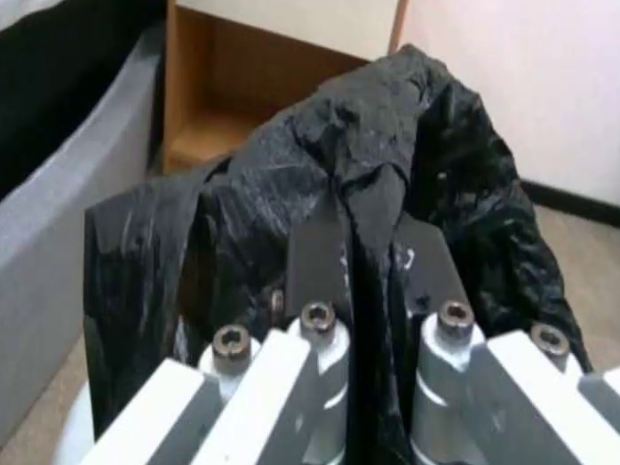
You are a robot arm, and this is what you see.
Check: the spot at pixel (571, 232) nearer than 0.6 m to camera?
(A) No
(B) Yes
A
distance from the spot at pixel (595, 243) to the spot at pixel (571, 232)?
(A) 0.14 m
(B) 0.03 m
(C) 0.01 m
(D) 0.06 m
D
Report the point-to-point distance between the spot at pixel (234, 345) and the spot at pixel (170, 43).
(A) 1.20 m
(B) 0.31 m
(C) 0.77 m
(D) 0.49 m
C
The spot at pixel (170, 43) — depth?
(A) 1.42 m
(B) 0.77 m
B
